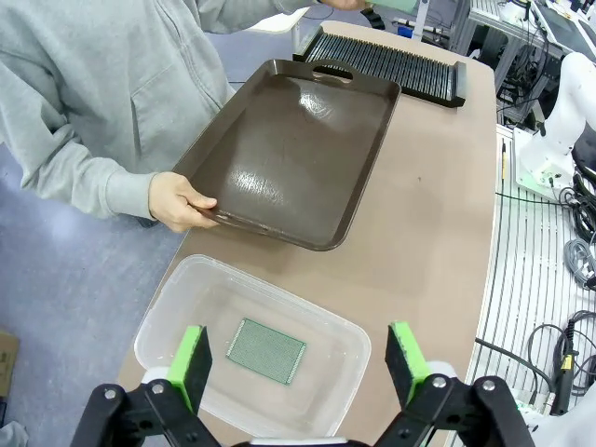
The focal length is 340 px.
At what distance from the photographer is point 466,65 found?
0.813m

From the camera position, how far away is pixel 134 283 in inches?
57.96

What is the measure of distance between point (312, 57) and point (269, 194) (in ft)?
1.762

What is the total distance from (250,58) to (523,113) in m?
1.888

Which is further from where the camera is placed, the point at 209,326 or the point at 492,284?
the point at 492,284

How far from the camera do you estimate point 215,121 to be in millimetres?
583

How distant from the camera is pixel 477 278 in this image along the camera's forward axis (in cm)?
59.3

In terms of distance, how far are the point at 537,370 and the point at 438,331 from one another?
0.319 metres

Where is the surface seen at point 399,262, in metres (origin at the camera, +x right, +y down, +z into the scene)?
(0.191, 0.064, 0.612)

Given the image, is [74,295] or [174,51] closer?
[174,51]

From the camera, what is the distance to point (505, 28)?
4.311 ft

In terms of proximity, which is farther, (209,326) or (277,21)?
(277,21)

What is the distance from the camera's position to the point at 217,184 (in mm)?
550

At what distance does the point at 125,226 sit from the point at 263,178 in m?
1.364

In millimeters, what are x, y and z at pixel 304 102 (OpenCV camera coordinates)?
(11, -243, 624)

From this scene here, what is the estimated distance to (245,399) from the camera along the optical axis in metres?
0.510

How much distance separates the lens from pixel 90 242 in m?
1.567

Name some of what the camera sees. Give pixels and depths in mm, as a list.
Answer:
- tub (167, 317): 507 mm
